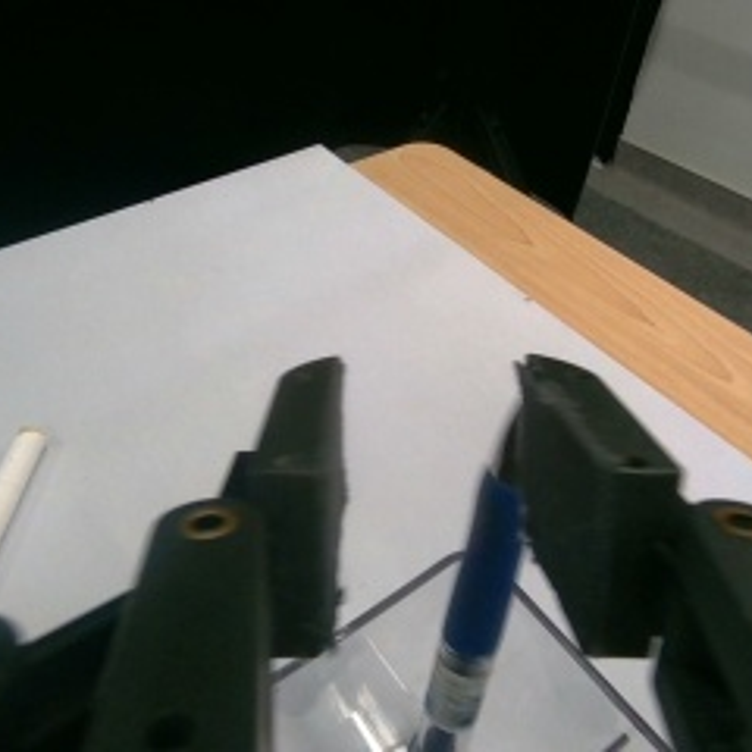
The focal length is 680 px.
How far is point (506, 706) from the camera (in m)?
0.215
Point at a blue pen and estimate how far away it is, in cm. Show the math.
Pixel: (468, 603)
Edge pixels: (445, 608), (506, 624)
Size in the image = √((506 − 445)² + (624 − 608)²) = 63 px
Physical size ≈ 1.1 cm
Distance from the camera = focal length × physical size ÷ size in the image = 680 × 1.1 ÷ 63 = 11.9 cm
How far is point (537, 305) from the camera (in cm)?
35.4
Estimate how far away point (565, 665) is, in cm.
22.4
